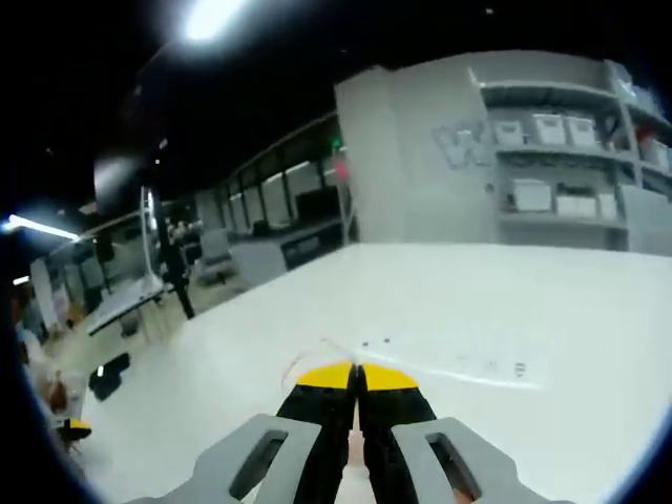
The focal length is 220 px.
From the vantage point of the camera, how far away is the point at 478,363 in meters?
0.23

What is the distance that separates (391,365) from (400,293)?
0.23m

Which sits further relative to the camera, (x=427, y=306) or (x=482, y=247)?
(x=482, y=247)

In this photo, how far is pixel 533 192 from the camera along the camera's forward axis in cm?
140.0

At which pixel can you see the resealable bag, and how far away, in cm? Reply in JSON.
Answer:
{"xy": [314, 351], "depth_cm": 33.6}

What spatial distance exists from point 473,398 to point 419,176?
8.153ft

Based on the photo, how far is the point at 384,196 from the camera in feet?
7.82

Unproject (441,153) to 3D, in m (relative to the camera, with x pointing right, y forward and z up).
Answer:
(1.001, 2.108, 1.181)

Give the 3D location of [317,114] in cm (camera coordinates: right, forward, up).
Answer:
(-51.3, 286.0, 224.3)

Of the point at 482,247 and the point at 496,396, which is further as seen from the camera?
the point at 482,247

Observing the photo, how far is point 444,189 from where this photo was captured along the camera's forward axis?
2.22 metres

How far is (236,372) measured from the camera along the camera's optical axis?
29.3 centimetres

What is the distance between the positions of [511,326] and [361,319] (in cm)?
27.3

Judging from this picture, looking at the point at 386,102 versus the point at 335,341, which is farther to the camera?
the point at 386,102

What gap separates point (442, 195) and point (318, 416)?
2.54 m

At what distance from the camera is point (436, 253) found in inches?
28.18

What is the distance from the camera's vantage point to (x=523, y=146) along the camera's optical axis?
1.16 metres

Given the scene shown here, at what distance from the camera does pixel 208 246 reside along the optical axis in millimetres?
2638
